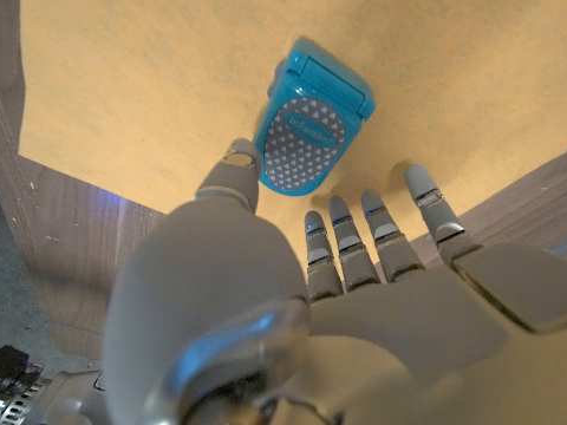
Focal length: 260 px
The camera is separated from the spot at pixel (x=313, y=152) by 15.1 centimetres.
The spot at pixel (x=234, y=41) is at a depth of 15.3 centimetres.
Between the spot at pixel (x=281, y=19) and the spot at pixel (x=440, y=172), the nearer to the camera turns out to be the spot at pixel (x=281, y=19).
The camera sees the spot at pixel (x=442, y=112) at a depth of 15.7 centimetres.
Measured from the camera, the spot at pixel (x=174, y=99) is 18.2 centimetres away.
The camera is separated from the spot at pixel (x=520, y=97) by 14.4 centimetres.
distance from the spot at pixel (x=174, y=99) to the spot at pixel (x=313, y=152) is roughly 10.1 centimetres
